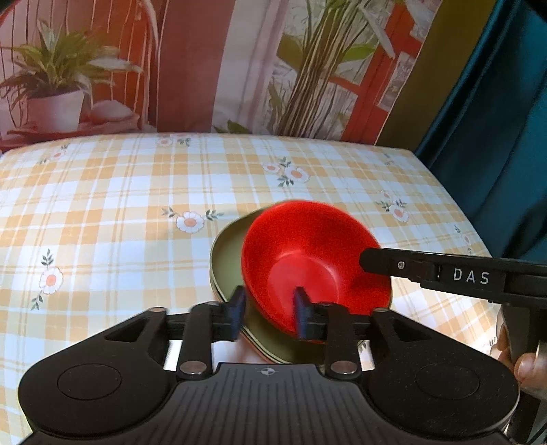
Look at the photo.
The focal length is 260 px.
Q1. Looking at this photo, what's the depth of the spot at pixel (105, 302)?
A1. About 19.6 cm from the camera.

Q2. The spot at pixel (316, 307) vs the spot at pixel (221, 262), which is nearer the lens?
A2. The spot at pixel (316, 307), I think.

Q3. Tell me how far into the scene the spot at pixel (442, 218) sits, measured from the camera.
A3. It's about 41.3 cm away.

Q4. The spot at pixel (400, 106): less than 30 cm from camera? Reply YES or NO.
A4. NO.

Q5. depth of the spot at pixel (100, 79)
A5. Looks like 32.7 cm.

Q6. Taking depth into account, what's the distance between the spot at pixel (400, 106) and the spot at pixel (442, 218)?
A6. About 30.1 cm apart.

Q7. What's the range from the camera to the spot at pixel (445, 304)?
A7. Depth: 28.5 cm.

